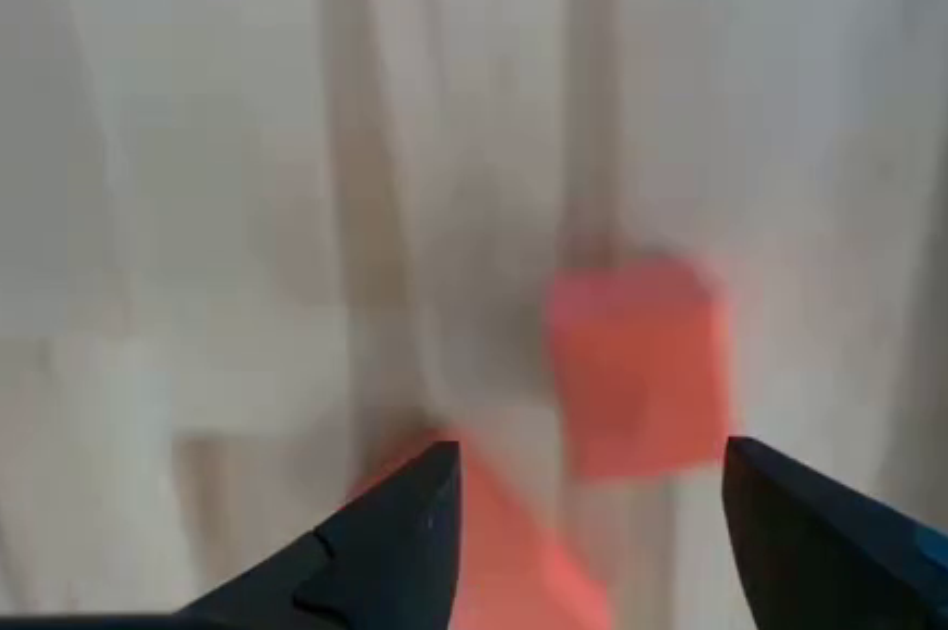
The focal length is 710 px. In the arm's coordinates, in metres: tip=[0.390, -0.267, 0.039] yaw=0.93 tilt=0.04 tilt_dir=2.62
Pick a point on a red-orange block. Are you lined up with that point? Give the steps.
Red-orange block: at (633, 316)
Going straight down, the gripper lands at: (592, 418)
Offset right in the image ≈ 0.007 m
Offset up in the image ≈ 0.019 m
Image right, in the arm's axes = (cos(yaw), sin(yaw)) = (cos(0.93), sin(0.93)) = (0.598, 0.802)
Image up, in the arm's axes = (-sin(yaw), cos(yaw)) = (-0.802, 0.598)
Move = offset right · image right + offset up · image up = 0.007 · (0.598, 0.802) + 0.019 · (-0.802, 0.598) = (-0.011, 0.017) m
Target = tip + move = (0.390, -0.267) + (-0.011, 0.017) = (0.379, -0.250) m
Length of the move = √((-0.011)² + 0.017²) = 0.02025 m
Lined up (within 0.02 m)? 0.02025 ≥ 0.02, so no
